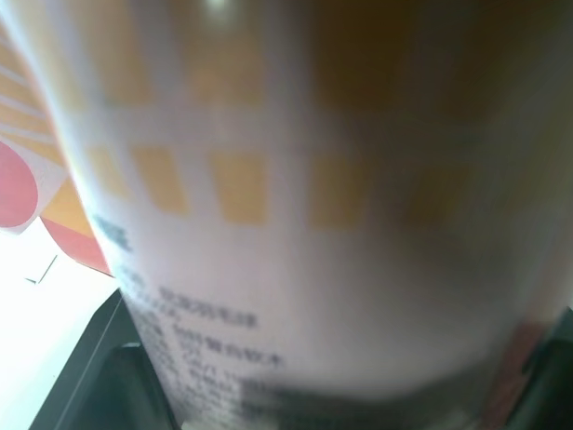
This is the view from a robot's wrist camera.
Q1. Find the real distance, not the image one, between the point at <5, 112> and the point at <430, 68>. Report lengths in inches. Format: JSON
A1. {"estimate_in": 5.5}

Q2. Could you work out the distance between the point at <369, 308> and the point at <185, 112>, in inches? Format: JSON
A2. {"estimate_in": 1.4}

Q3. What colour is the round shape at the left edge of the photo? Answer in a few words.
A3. Pinkish red

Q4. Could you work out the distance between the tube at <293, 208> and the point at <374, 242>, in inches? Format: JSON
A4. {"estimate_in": 0.4}

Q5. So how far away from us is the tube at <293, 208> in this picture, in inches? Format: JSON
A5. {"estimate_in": 1.8}

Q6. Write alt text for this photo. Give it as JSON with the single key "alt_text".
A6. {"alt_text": "Blurry close-up of a pale container with printed blocks and Chinese text, with dark gripper parts near the bottom corners."}

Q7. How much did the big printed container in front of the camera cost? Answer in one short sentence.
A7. The photo doesn't show what it cost, so I can't tell.

